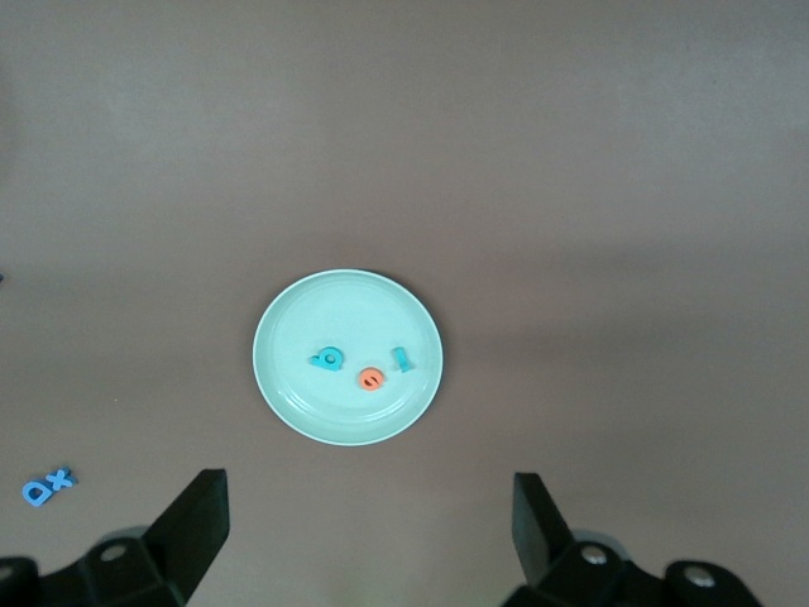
the round medium-blue plastic plate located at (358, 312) lateral offset relative to the gripper ... left: 38 millimeters
the round medium-blue plastic plate depth (from camera) ... 518 millimeters
EE vertical move in image to aim at the round medium-blue plastic plate ... up
